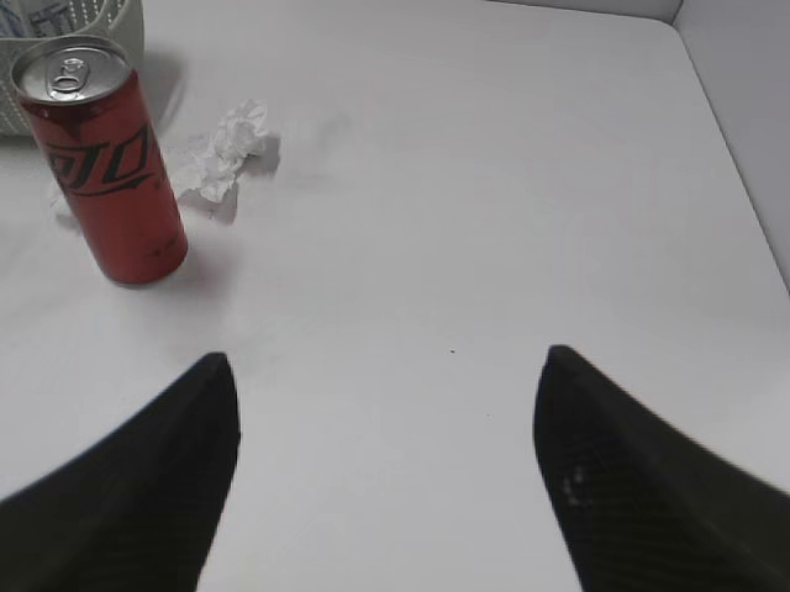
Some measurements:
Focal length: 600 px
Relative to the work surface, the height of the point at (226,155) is two centimetres.
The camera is thirty-one centimetres above the work surface.
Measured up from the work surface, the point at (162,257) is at two centimetres.
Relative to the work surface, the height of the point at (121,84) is fourteen centimetres.
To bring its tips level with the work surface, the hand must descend twenty centimetres.
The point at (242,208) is zero centimetres above the work surface.
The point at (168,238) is three centimetres above the work surface.
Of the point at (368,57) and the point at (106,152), the point at (368,57) is lower.
